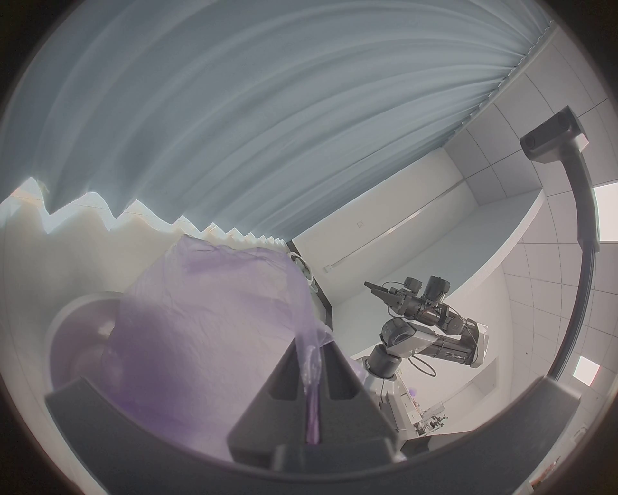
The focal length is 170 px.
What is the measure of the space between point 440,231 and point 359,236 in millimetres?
1139

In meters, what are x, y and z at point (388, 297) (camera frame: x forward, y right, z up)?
(0.366, 0.190, -0.117)

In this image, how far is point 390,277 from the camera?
193.2 cm

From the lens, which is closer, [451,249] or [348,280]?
[451,249]

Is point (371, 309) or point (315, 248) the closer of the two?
point (371, 309)

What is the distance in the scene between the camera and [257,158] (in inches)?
21.75

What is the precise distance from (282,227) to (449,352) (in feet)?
4.394

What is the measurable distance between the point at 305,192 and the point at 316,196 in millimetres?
170

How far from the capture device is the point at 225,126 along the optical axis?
14.59 inches

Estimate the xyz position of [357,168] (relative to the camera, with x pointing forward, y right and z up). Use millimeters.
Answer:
(1091, 340, 566)

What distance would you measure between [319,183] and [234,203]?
594 mm

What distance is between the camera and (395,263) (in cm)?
201.5

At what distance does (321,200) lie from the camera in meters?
1.322

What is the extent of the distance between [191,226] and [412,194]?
91.93 inches

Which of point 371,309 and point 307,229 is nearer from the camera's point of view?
point 371,309

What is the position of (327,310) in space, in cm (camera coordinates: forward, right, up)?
(210.1, 24.5, -82.2)

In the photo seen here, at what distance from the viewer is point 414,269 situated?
5.559 feet

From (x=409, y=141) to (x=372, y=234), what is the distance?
1184 mm

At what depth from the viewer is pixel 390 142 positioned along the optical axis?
37.52 inches

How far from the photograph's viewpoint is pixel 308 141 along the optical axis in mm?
588

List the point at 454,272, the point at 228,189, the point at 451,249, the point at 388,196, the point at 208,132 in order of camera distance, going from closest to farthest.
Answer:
the point at 208,132 < the point at 228,189 < the point at 454,272 < the point at 451,249 < the point at 388,196

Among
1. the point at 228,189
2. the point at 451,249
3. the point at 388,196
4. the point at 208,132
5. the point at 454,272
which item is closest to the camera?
the point at 208,132

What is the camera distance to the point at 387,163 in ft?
4.384
